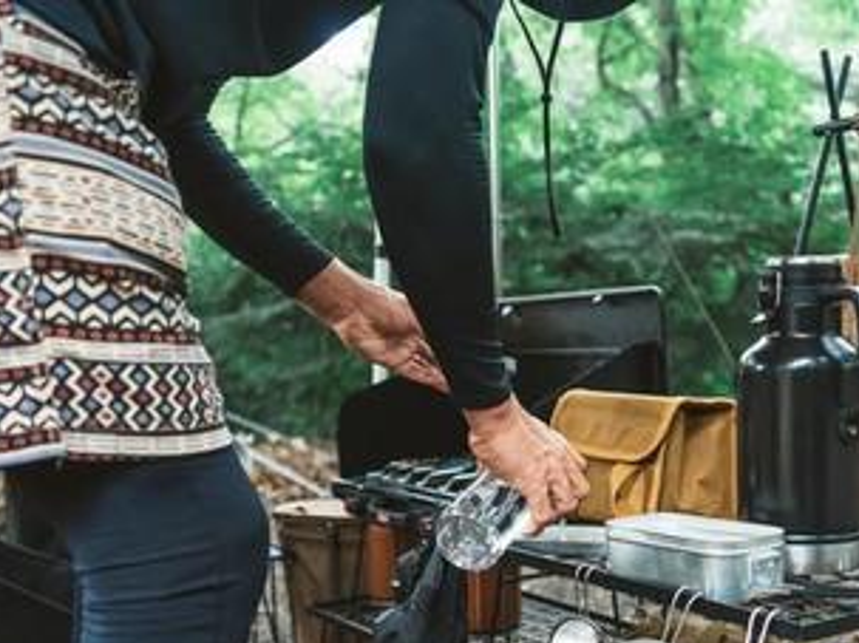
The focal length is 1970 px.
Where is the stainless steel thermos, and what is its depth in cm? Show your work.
Location: (812, 412)
Edges: (809, 573), (812, 259)
Span in pixels = sqrt((812 - 809)^2 + (573 - 259)^2) = 314 px
True span: about 28.2 cm
Depth = focal length * true span / span in pixels = 1970 * 28.2 / 314 = 176.9 cm
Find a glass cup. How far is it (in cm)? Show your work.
Location: (480, 525)
Edges: (446, 559), (514, 491)
Span in pixels = sqrt((514 - 446)^2 + (559 - 491)^2) = 96 px
True span: about 8.4 cm
Depth = focal length * true span / span in pixels = 1970 * 8.4 / 96 = 172.4 cm
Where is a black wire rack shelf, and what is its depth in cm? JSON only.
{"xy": [846, 596], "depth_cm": 167.2}
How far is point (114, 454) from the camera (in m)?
1.290
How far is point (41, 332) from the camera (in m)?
1.271
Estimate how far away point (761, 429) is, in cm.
178.5
